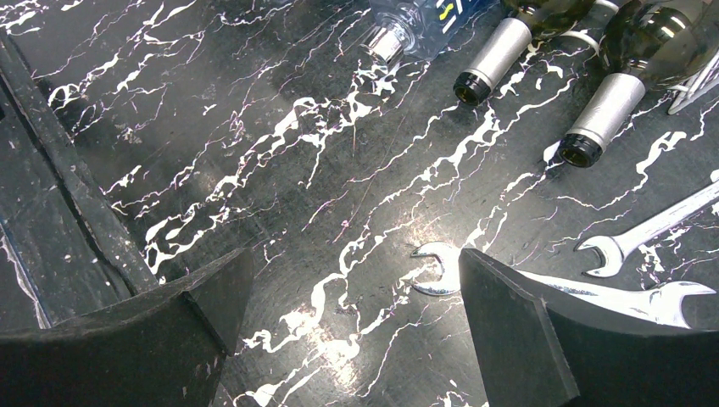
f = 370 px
[request] Figure out whether the tabletop @ (254, 127) or the wrenches @ (653, 230) is nearer the camera.
[reply] Comparing the wrenches @ (653, 230) with the tabletop @ (254, 127), the nearer to the camera is the wrenches.
[request] Camera-to-point at (633, 390) range?
[reply] From the lens, the point at (633, 390) is about 5.7cm away.
[request] For my depth test, please say which of the point at (320, 103) and the point at (487, 47) is the farther object.
[reply] Between the point at (320, 103) and the point at (487, 47), the more distant from the lens is the point at (320, 103).
